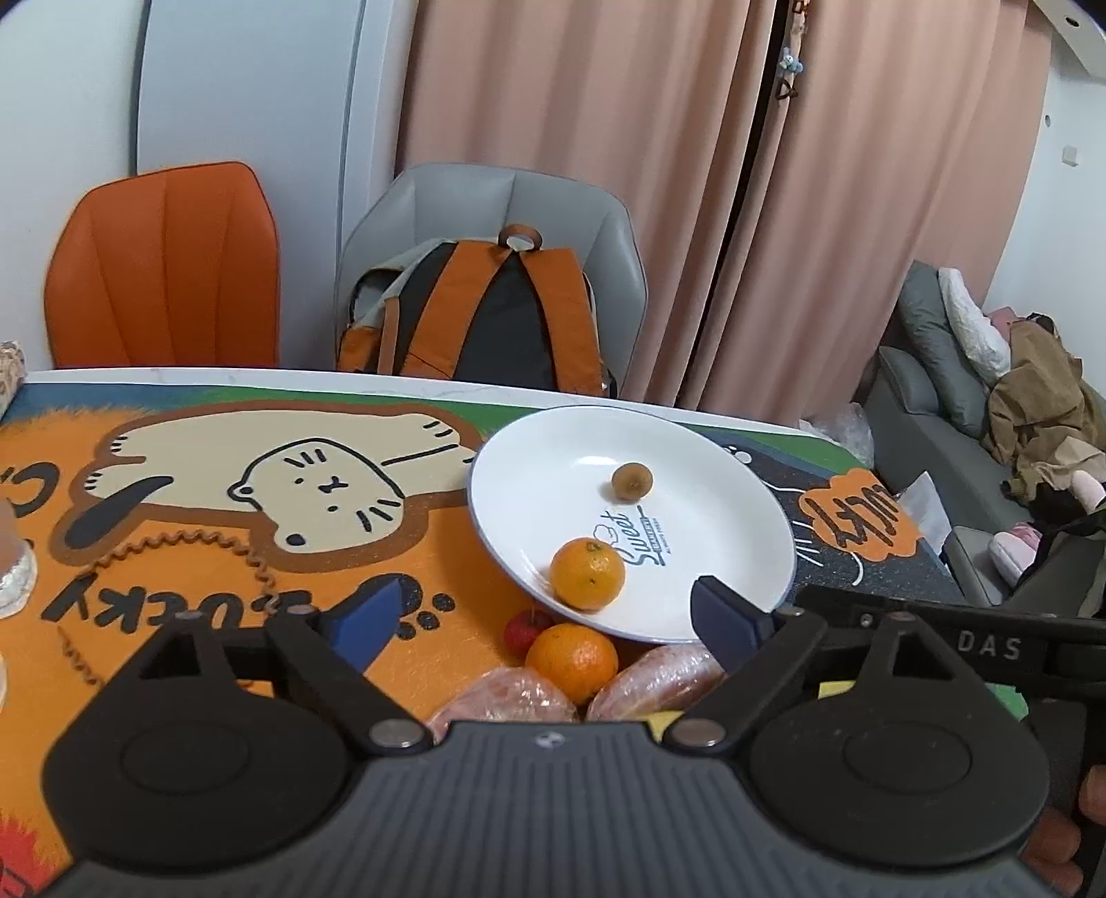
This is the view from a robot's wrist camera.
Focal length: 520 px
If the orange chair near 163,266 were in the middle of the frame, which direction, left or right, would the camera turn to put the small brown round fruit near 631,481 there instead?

right

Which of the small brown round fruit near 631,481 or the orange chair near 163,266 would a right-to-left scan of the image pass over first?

the small brown round fruit

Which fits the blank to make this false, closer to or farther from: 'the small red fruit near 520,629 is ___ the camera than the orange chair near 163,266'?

farther from

